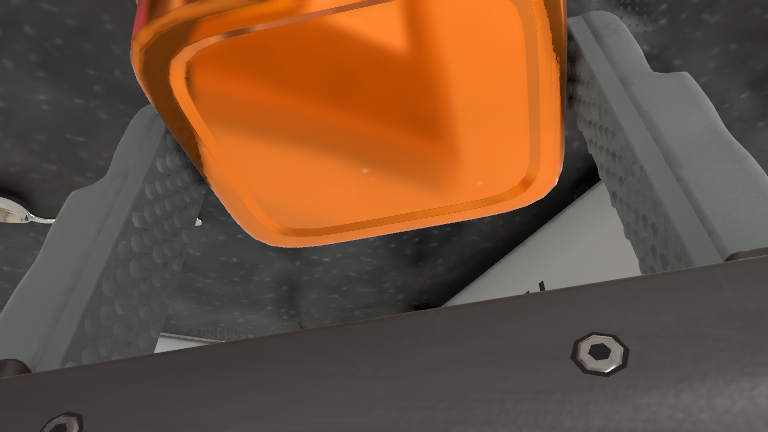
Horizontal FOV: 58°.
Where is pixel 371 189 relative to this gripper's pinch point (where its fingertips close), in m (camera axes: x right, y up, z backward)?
(-0.001, -0.019, -0.005)

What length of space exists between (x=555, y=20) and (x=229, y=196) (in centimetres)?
7.7

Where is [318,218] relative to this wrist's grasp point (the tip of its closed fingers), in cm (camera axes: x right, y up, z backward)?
(-1.3, -2.6, -1.3)

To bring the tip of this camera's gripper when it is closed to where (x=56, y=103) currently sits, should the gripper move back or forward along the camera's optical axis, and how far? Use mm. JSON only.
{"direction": "forward", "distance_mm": 192}

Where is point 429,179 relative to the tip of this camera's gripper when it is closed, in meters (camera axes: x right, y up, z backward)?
(0.012, -0.017, -0.003)

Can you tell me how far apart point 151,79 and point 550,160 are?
0.083 metres

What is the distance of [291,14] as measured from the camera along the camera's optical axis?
112 millimetres

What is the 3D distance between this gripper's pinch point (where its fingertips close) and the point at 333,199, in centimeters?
2.4

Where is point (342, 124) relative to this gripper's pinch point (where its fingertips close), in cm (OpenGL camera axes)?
(-0.6, -0.7, 1.4)

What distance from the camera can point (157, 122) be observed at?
0.468ft

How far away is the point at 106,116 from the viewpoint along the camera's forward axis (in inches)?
13.89

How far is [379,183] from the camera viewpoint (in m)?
0.154

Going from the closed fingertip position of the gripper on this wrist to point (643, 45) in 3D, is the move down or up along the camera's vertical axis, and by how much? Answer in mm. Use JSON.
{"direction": "up", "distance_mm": 59}

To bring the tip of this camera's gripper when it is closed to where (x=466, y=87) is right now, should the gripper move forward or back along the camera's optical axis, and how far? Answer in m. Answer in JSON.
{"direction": "back", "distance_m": 0.020}

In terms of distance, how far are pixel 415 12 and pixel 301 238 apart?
0.071m

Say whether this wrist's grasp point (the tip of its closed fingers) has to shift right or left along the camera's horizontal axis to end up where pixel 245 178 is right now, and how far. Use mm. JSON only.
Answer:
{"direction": "left", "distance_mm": 28}

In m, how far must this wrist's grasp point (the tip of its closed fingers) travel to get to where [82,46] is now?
0.218

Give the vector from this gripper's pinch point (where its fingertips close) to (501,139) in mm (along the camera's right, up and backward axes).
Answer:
(26, -9, 6)

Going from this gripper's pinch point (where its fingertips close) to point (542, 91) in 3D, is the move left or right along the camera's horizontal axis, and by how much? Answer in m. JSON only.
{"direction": "right", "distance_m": 0.032}

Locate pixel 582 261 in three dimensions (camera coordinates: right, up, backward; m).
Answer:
(0.115, -0.026, -0.404)
